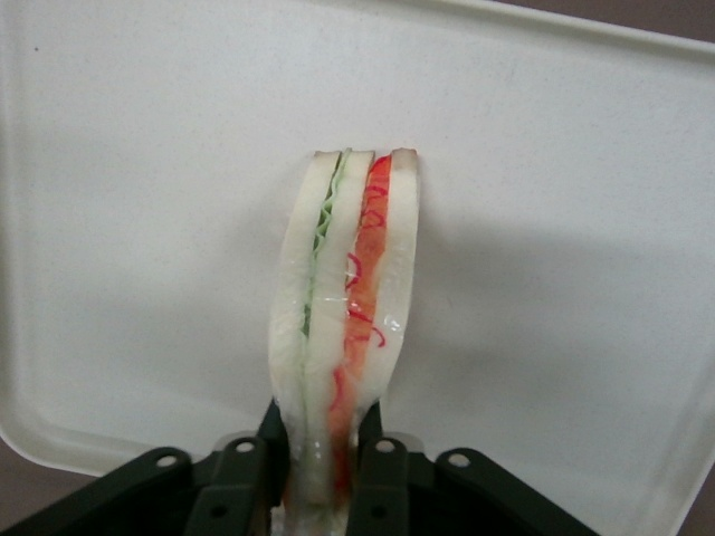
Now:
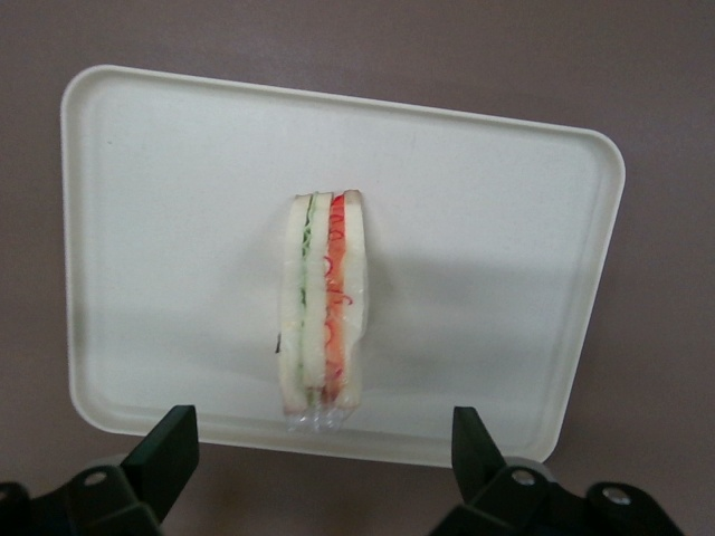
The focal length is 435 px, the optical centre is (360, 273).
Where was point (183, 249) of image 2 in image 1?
[146, 222]
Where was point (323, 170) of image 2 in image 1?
[362, 113]
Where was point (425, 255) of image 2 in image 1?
[507, 257]
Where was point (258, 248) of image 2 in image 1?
[255, 228]
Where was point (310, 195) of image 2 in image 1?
[337, 154]
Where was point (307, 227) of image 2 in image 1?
[328, 202]
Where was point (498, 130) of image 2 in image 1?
[657, 61]
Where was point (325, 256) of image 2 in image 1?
[351, 253]
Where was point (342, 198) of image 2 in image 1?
[388, 161]
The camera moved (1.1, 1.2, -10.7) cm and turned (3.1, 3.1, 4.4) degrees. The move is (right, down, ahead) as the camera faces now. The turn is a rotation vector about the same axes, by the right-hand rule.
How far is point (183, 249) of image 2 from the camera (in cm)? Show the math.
Match in image 1: (146, 222)
Lens distortion: small
With the camera's turn undone = (146, 222) rotated by (-3.1, -3.1, -4.4) degrees = (114, 262)
Parallax in x = 114 - 183 = -69 px
Pixels from centre = 114 - 360 = -246 px
Depth = (focal length * move right - pixels from centre * move ahead) / parallax = (435 * 1.1 - (-246) * (-10.7)) / (-69) = (478.5 - 2632.2) / (-69) = -2153.7 / (-69) = 31.2 cm
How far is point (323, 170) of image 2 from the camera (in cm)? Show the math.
Match in image 1: (362, 113)
Lens distortion: small
With the camera's turn undone = (362, 113) rotated by (-3.1, -3.1, -4.4) degrees = (327, 140)
Parallax in y = 140 - 170 = -30 px
Pixels from centre = 140 - 273 = -133 px
Depth = (focal length * move down - pixels from centre * move ahead) / parallax = (435 * 1.2 - (-133) * (-10.7)) / (-30) = (522 - 1423.1) / (-30) = -901.1 / (-30) = 30.0 cm
